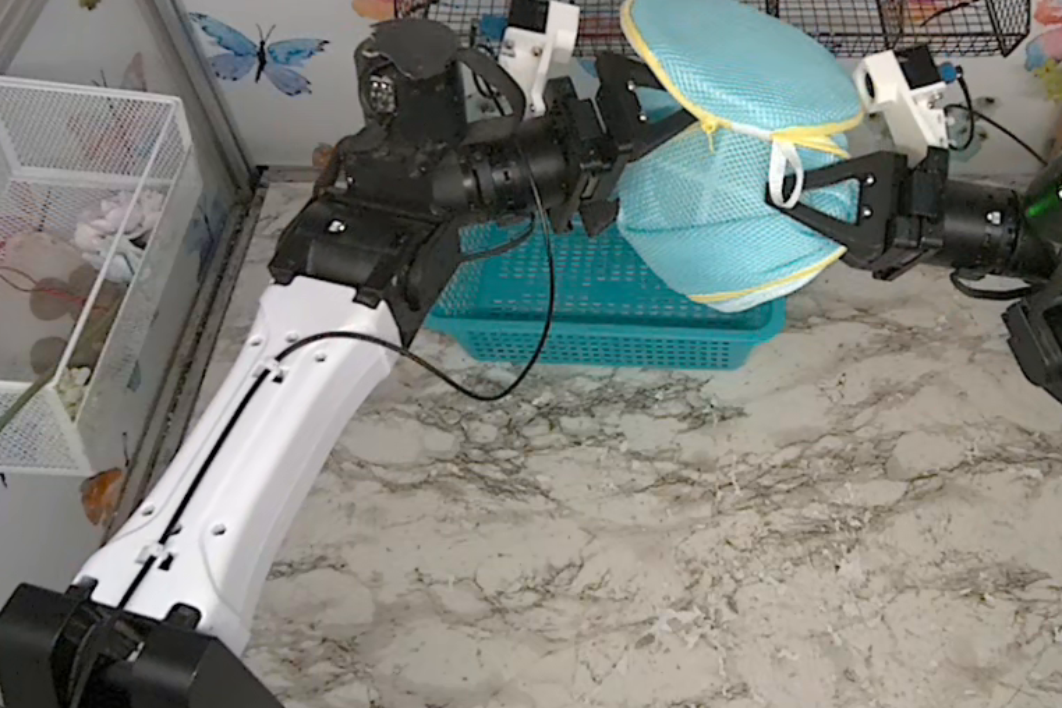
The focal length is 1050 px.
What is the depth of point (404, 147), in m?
0.57
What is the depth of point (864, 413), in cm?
103.3
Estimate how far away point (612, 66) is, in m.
0.62
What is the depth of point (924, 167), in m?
0.63
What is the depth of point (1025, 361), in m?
0.65
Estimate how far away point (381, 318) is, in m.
0.53
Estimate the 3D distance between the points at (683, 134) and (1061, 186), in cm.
22.1
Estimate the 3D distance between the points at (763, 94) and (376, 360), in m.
0.27
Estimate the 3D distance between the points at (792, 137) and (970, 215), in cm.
12.2
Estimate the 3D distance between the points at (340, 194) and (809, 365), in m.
0.59
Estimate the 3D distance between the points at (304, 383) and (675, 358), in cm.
55.9
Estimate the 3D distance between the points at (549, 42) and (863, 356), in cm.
53.5
